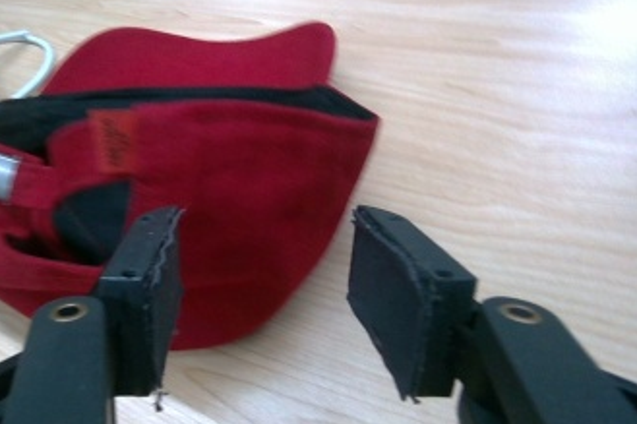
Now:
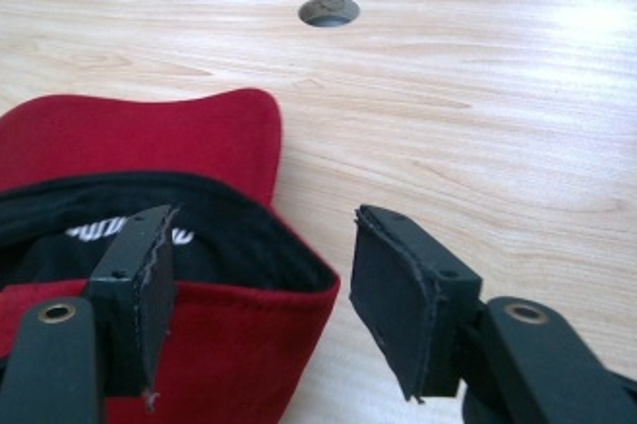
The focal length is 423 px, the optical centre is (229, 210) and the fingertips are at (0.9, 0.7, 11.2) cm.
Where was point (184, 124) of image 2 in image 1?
[246, 54]
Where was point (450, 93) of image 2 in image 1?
[480, 34]
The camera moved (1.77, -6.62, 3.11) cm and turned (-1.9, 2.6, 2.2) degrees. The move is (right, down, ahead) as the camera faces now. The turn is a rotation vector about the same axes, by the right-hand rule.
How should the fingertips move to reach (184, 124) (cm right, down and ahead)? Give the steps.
Same point in image 1: (246, 54)
Lens distortion: small
With the camera's turn undone = (246, 54) rotated by (1.9, -2.6, -2.2) degrees = (221, 38)
Parallax in y = 38 - 124 = -86 px
Pixels from centre = 38 - 210 = -172 px
Depth = (focal length × move down - pixels from centre × move ahead) / parallax = (423 × (-6.62) - (-172) × 3.11) / (-86) = (-2800.26 - (-534.92)) / (-86) = -2265.34 / (-86) = 26.3 cm
Right of the camera = (x - centre x) × depth / focal length = (184 - 229) × 26.3 / 423 = -2.8 cm
Down from the camera = (y - centre y) × depth / focal length = (124 - 210) × 26.3 / 423 = -5.3 cm
Offset = (right, down, depth) - fingertips = (-2.8, -5.3, 26.3) - (0.9, 0.7, 11.2) = (-3.7, -6.0, 15.1) cm
Between the fingers? no
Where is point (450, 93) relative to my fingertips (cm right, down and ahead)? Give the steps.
Same point in image 1: (480, 34)
Lens distortion: small
With the camera's turn undone = (480, 34) rotated by (1.9, -2.6, -2.2) degrees = (451, 13)
Parallax in y = 13 - 93 = -80 px
Pixels from centre = 13 - 210 = -197 px
Depth = (focal length × move down - pixels from centre × move ahead) / parallax = (423 × (-6.62) - (-197) × 3.11) / (-80) = (-2800.26 - (-612.67)) / (-80) = -2187.59 / (-80) = 27.3 cm
Right of the camera = (x - centre x) × depth / focal length = (450 - 229) × 27.3 / 423 = 14.3 cm
Down from the camera = (y - centre y) × depth / focal length = (93 - 210) × 27.3 / 423 = -7.6 cm
Offset = (right, down, depth) - fingertips = (14.3, -7.6, 27.3) - (0.9, 0.7, 11.2) = (13.4, -8.3, 16.1) cm
Between the fingers? no
